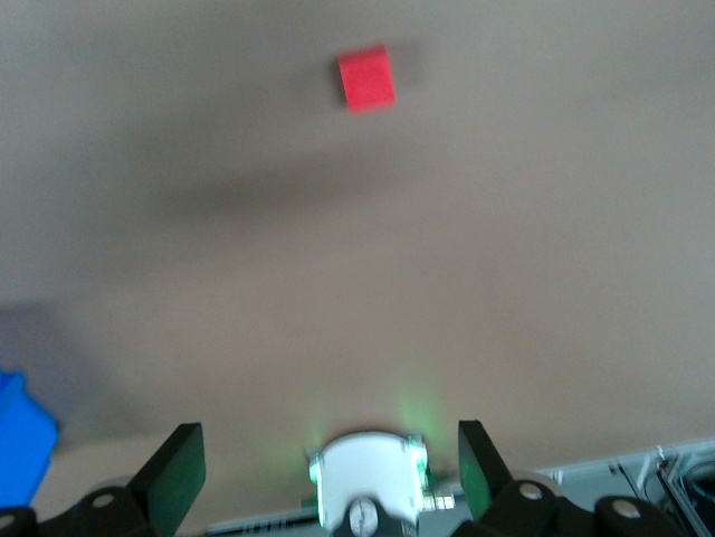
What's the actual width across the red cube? 0.035m
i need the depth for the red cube 0.307m
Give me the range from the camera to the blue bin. 0.530m
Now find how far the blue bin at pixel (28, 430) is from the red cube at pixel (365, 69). 0.581m
